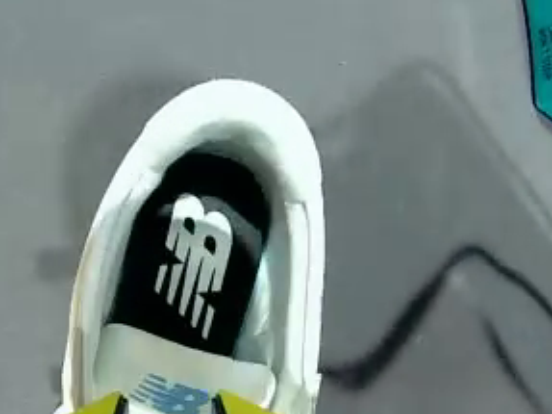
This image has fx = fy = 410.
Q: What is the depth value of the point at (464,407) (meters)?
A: It's roughly 0.243 m from the lens.
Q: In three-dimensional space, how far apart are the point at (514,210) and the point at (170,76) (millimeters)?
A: The distance is about 251 mm.
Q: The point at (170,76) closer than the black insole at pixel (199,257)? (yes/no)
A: No
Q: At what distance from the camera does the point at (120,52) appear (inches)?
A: Depth: 8.3 in.
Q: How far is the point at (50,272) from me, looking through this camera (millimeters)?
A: About 189 mm from the camera.
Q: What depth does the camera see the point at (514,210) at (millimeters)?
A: 265 mm or so.
